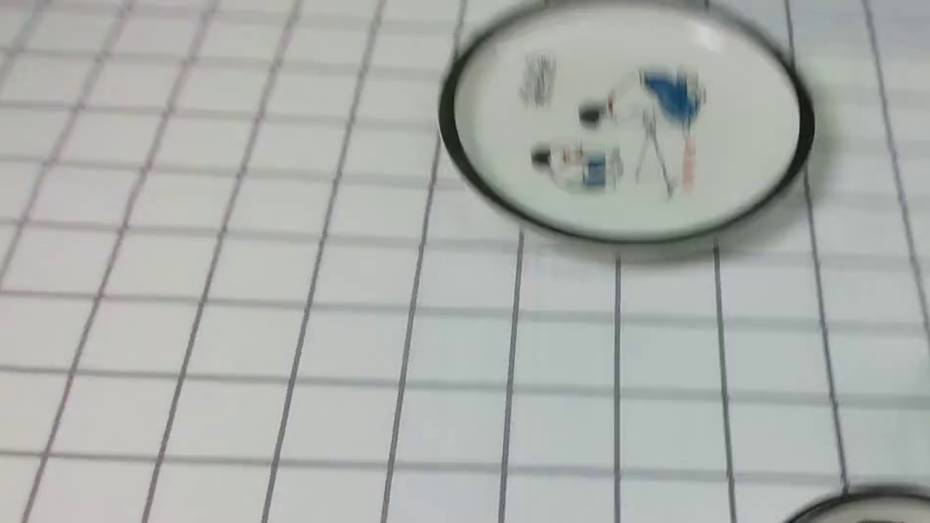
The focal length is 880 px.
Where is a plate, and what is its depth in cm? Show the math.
Pixel: (629, 113)
Opposite edges: (438, 116), (813, 130)
Size in pixels = √((813 - 438)² + (130 - 116)²) = 375 px
Physical size ≈ 18.9 cm
Distance from the camera = focal length × physical size / size in pixels = 880 × 18.9 / 375 = 44.4 cm
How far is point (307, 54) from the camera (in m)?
0.495
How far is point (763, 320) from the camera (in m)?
0.414
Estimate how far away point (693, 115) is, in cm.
47.3
